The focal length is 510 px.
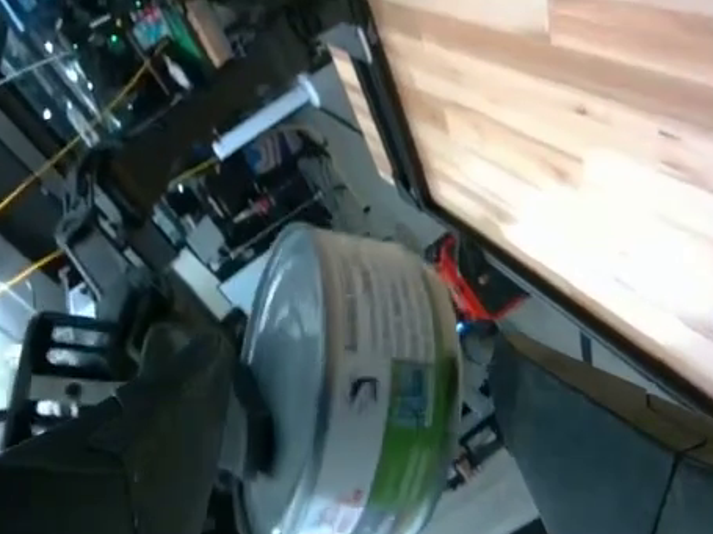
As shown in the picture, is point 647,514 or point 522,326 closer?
point 647,514

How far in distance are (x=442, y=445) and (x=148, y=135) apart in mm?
498

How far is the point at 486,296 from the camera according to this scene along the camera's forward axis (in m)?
2.87

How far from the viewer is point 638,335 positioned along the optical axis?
23.72 inches

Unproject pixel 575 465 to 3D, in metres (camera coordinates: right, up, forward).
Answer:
(0.032, -0.030, 0.078)

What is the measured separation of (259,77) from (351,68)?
0.948ft

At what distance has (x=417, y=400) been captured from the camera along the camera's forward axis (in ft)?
0.42

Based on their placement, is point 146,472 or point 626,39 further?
point 626,39

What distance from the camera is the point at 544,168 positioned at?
56.2cm

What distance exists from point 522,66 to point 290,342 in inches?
17.19

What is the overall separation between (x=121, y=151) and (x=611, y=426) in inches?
21.19

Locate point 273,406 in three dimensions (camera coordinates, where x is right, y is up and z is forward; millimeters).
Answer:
(-25, -42, 151)

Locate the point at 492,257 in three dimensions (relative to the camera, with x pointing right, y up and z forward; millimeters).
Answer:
(204, 14, 791)

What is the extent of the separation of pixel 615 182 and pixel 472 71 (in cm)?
19.3

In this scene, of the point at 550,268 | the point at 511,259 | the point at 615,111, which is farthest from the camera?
the point at 511,259

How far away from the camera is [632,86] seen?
15.66 inches

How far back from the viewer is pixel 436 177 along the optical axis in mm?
837

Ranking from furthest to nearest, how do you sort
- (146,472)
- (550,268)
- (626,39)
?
(550,268) > (626,39) > (146,472)

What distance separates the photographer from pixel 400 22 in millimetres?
630

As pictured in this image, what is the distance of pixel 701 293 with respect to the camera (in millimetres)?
473

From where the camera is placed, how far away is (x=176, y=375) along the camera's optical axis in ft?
0.26

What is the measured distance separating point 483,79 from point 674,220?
234mm

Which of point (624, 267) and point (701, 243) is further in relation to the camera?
point (624, 267)
